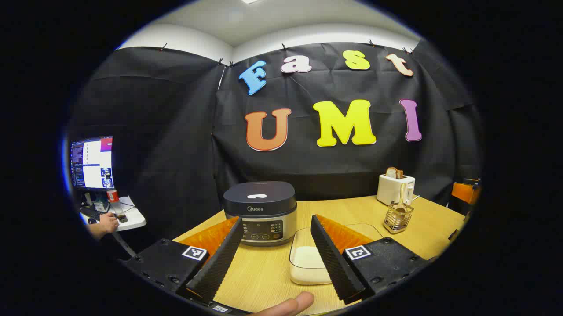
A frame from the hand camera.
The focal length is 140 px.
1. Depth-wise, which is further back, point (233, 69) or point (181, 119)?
Point (233, 69).
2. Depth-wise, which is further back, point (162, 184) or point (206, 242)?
Point (162, 184).
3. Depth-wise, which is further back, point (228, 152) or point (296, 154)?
Point (228, 152).
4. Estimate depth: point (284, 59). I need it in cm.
Around 79.3 cm.
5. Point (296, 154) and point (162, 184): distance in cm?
Around 85.8 cm.
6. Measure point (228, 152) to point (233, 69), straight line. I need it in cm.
Around 88.1 cm.
